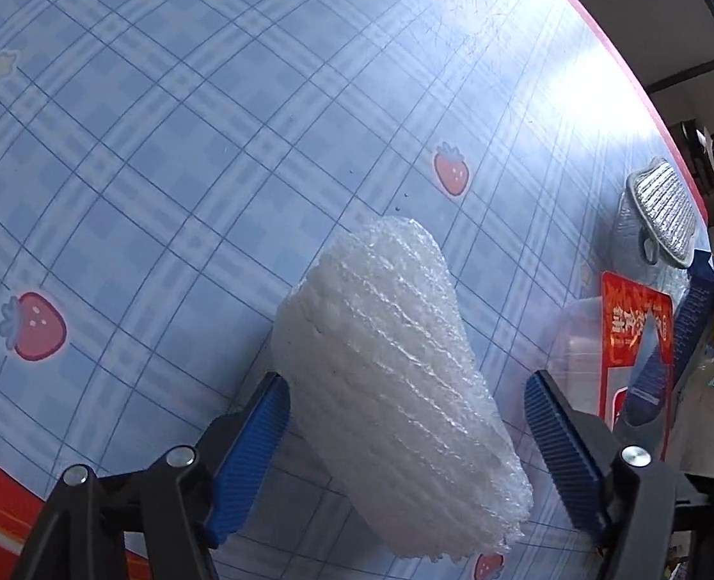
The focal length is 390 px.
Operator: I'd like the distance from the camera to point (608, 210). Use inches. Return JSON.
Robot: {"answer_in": 11.2}
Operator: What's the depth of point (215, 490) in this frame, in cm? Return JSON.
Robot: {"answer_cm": 6.8}
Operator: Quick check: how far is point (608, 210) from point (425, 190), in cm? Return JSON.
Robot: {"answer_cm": 20.4}
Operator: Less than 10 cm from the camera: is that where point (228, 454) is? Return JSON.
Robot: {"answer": true}
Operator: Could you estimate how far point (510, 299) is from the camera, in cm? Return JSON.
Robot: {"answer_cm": 21.3}
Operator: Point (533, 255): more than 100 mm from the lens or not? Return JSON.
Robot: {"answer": true}
